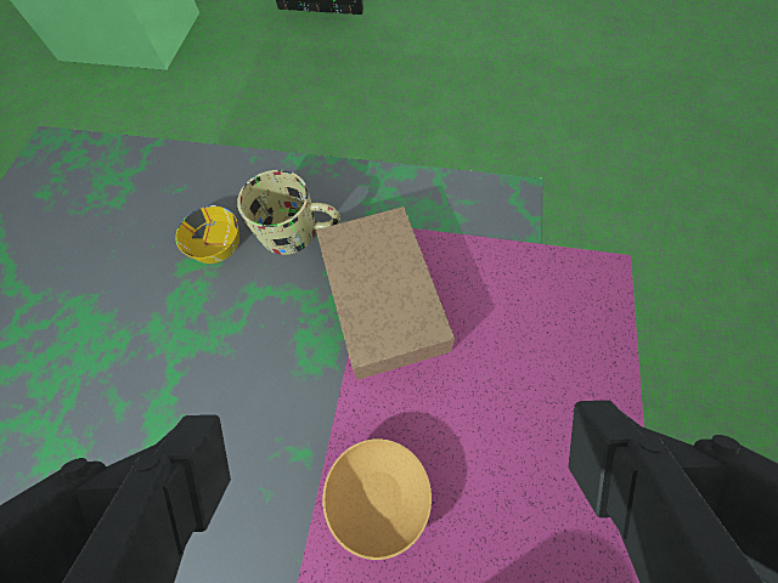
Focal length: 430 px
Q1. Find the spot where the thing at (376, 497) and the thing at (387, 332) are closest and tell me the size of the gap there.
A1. 69mm

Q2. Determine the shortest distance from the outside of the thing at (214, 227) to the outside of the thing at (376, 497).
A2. 285mm

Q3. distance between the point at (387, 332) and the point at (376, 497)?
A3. 163mm

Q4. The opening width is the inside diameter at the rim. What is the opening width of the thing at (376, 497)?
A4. 96mm

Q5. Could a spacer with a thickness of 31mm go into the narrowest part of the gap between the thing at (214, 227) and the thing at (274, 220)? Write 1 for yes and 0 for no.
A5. 0

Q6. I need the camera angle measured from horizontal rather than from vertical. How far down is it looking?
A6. 64°

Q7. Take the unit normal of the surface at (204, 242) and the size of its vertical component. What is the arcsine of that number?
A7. 90°

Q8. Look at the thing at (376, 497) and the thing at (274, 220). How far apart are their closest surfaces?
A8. 250mm

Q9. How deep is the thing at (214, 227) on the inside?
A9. 23mm

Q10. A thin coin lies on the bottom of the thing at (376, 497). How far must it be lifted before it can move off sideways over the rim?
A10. 32mm

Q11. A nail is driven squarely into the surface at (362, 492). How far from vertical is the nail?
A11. 2°

